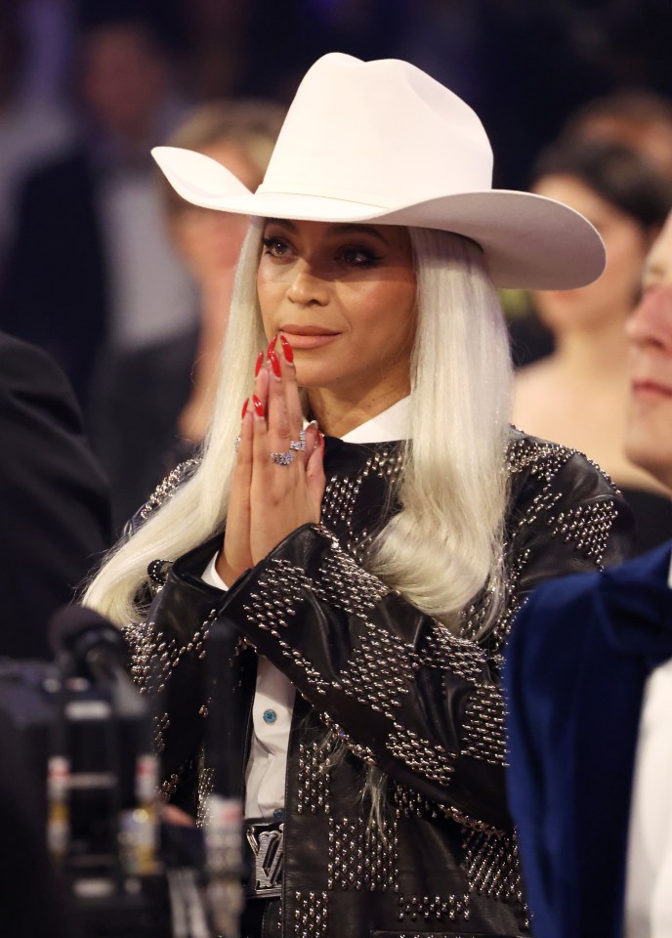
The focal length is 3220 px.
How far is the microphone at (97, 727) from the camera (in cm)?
308.4
